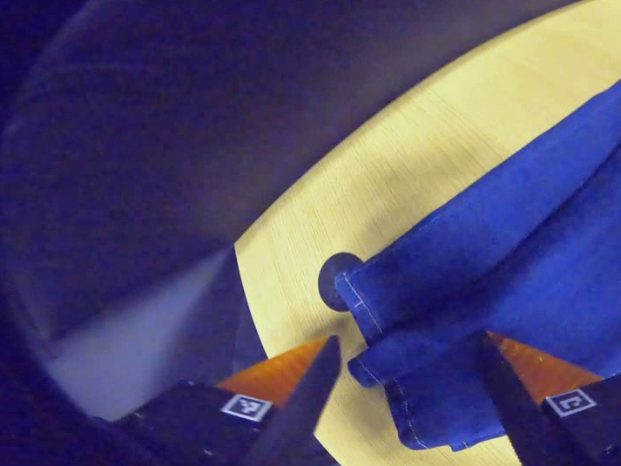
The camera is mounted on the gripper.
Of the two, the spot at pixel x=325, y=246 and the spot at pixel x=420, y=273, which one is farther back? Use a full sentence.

Of the spot at pixel x=325, y=246 and the spot at pixel x=420, y=273, the one sitting further away is the spot at pixel x=325, y=246.

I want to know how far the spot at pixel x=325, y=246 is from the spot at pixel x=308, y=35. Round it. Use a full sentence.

In the real scene, the spot at pixel x=325, y=246 and the spot at pixel x=308, y=35 are separated by 20 cm, point to point.

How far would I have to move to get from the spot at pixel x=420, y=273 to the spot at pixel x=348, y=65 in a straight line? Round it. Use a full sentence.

The spot at pixel x=420, y=273 and the spot at pixel x=348, y=65 are 19 cm apart.

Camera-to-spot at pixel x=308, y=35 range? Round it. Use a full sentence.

The estimated depth of the spot at pixel x=308, y=35 from the camera is 13 cm.

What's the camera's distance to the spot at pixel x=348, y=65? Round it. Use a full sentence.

The camera sees the spot at pixel x=348, y=65 at a depth of 17 cm.

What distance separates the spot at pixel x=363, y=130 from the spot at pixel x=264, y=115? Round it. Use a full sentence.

The distance of the spot at pixel x=363, y=130 from the spot at pixel x=264, y=115 is about 11 cm.

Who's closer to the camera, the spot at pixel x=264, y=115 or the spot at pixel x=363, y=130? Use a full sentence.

Of the spot at pixel x=264, y=115 and the spot at pixel x=363, y=130, the lower depth value goes to the spot at pixel x=264, y=115.

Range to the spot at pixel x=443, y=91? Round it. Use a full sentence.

The spot at pixel x=443, y=91 is at a depth of 21 cm.

